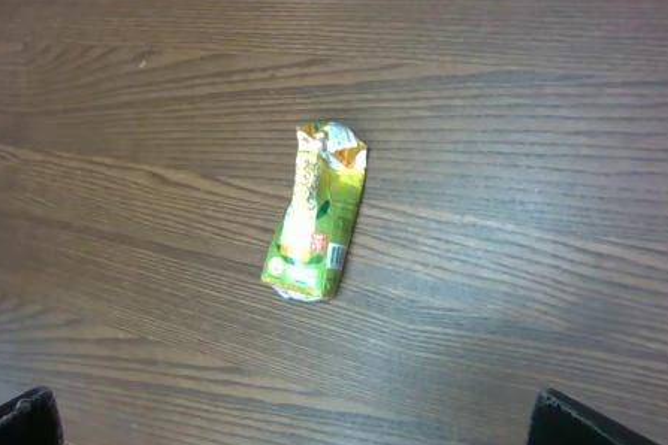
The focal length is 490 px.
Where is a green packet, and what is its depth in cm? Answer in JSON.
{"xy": [304, 263], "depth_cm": 37.0}
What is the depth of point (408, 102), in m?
0.403
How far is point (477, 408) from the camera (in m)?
0.360
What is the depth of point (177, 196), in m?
0.466
